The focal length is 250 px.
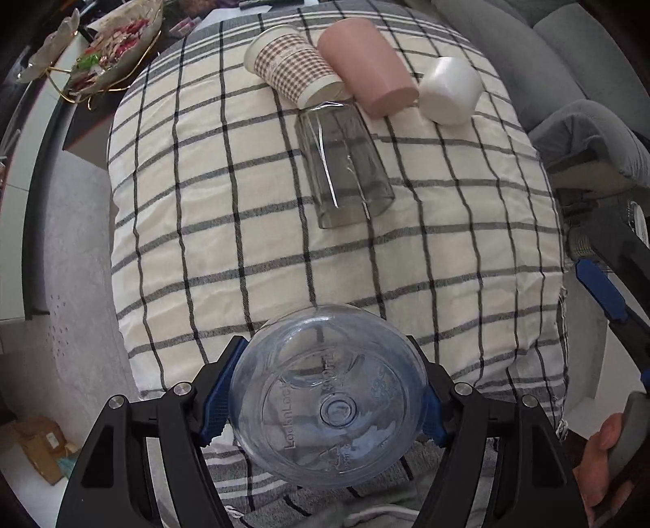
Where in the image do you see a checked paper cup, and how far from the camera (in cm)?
(292, 67), 16.6 cm

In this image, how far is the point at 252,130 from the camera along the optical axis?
0.715 feet

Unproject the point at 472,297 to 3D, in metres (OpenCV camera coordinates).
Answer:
(0.154, 0.023, 0.222)

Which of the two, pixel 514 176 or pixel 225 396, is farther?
pixel 514 176

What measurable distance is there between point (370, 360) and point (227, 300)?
0.569 feet

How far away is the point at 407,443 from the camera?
7.1 centimetres

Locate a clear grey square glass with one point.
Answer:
(345, 162)

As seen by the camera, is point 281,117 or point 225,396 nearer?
point 225,396

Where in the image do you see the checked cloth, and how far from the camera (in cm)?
(202,227), 21.6 cm

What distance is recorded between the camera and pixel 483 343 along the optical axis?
22.2cm

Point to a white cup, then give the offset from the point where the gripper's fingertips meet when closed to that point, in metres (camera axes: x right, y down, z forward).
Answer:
(448, 89), offset (0.122, -0.214, 0.036)

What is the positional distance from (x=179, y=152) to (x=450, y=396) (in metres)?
0.302

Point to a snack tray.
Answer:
(109, 52)

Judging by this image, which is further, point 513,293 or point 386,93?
point 513,293

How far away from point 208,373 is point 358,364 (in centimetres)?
5.3

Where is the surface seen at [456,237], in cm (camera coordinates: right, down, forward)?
(13.4, -3.9, 22.2)

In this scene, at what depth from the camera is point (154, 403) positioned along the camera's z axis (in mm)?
61

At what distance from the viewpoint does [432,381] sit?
0.245ft

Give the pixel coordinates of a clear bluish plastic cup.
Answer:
(329, 395)

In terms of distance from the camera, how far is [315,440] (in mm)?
69

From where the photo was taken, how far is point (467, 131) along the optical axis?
222mm

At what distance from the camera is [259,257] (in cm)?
21.8

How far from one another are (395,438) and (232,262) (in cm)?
19.4
